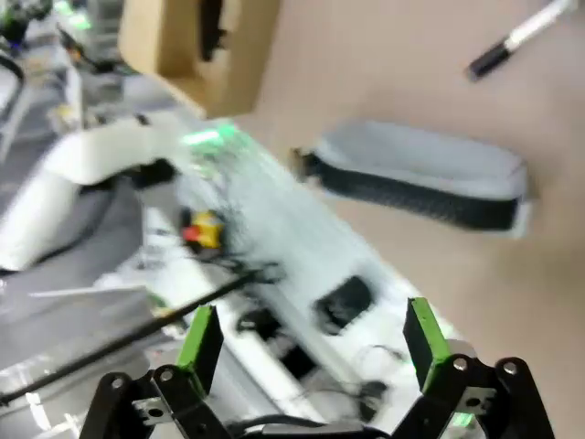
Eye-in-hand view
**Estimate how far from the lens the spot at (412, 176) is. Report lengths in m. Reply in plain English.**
It's 0.249 meters away.

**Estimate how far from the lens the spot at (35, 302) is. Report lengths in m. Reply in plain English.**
It's 2.560 meters away.

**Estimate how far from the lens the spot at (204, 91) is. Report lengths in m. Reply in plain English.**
It's 0.499 meters away.

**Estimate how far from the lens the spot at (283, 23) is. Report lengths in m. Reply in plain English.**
It's 0.384 meters away.

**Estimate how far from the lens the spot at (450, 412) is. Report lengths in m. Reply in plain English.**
It's 0.073 meters away.

